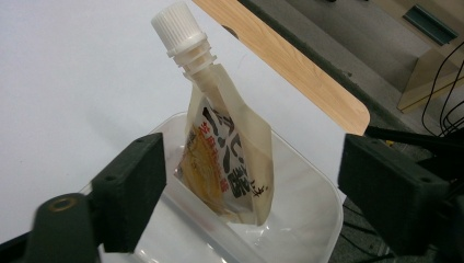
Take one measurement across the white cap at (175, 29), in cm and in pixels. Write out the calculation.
Physical span ≈ 1.6 cm
Endpoints: (160, 38), (194, 19)
Span in the image = √((194 - 160)² + (38 - 19)²) = 39 px
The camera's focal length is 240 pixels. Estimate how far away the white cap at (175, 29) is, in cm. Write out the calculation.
Distance from the camera = focal length × physical span / span in the image = 240 × 1.6 / 39 = 9.8 cm
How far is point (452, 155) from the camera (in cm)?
92.9
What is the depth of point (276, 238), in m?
0.231
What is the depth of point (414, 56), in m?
1.558
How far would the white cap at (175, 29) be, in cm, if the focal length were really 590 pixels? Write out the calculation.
Distance from the camera = focal length × physical span / span in the image = 590 × 1.6 / 39 = 24.2 cm
